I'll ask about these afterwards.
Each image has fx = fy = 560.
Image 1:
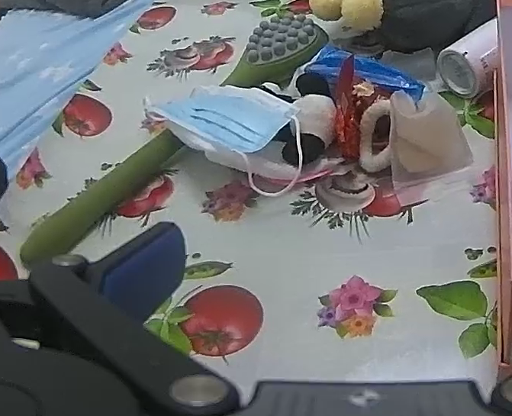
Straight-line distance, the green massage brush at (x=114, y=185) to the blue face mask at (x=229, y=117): 5.6 in.
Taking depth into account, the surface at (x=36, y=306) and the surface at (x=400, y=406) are 2.3 in apart.
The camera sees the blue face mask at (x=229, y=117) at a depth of 21.9 in.
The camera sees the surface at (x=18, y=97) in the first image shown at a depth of 32.0 in.
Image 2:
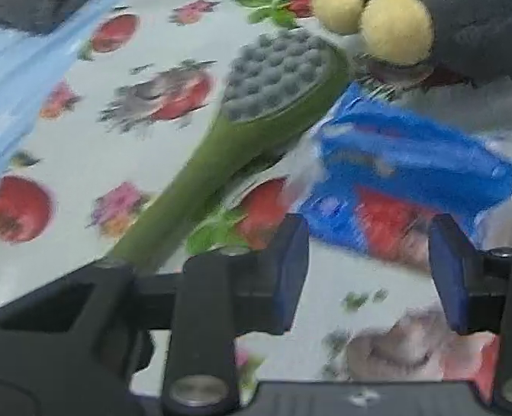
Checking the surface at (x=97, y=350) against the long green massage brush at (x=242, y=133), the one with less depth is the surface at (x=97, y=350).
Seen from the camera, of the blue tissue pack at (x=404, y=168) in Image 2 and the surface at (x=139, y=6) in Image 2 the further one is the surface at (x=139, y=6) in Image 2.
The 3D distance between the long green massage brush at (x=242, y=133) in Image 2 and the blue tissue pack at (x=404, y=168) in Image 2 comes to 5.5 in.
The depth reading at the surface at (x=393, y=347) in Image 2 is 12.6 in.
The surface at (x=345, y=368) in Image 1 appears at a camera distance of 15.5 in.
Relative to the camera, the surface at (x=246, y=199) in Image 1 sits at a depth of 21.7 in.
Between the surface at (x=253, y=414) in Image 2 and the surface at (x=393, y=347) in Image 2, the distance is 11.0 in.
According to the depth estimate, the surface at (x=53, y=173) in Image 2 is 20.7 in from the camera.
